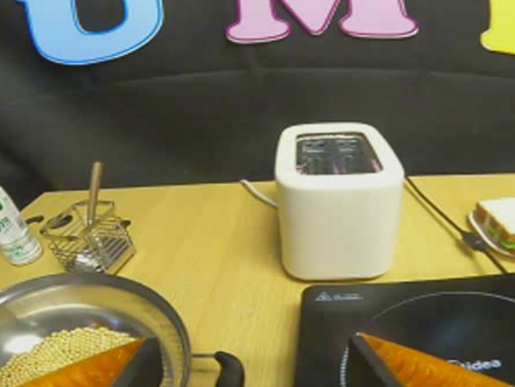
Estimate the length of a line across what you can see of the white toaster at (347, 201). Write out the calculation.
Actual size ≈ 12.0 cm
Edges: (277, 201), (400, 201)
Apparent size = 400 − 277 = 123 px
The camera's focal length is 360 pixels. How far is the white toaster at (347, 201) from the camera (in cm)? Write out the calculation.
Depth = focal length × actual size / apparent size = 360 × 12.0 / 123 = 35.1 cm
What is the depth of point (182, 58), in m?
0.657
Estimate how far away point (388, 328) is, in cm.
28.0
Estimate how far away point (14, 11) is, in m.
0.480
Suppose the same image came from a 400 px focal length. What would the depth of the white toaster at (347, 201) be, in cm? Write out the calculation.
Depth = focal length × actual size / apparent size = 400 × 12.0 / 123 = 39.0 cm
